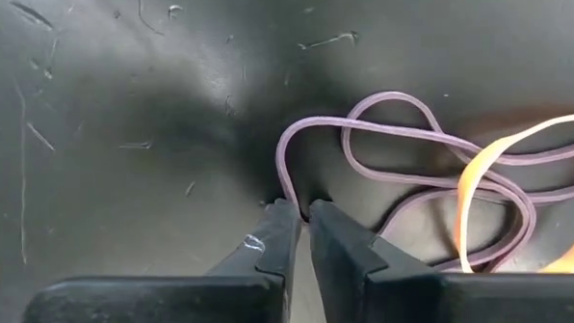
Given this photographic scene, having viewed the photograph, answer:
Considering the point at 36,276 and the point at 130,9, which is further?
the point at 36,276

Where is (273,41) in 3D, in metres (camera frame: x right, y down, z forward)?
(-0.003, -0.030, 0.079)

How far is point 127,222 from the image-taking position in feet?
0.31

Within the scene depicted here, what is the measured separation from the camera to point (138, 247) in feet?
0.32

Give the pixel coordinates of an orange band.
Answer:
[482, 171]

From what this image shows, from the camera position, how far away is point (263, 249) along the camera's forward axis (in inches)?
2.65

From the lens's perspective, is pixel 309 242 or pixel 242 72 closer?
pixel 242 72

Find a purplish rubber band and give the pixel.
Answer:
(407, 178)

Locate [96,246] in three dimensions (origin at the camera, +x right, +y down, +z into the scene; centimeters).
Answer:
(-6.1, 2.7, 9.7)

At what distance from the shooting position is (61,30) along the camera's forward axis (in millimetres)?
75

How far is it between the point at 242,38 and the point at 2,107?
0.221 ft

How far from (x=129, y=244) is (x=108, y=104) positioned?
4.5cm

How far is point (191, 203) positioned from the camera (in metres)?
0.09

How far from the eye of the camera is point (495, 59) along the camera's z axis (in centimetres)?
8.0

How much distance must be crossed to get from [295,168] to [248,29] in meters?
0.04

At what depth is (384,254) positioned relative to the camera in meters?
0.07

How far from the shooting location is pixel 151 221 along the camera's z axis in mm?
95
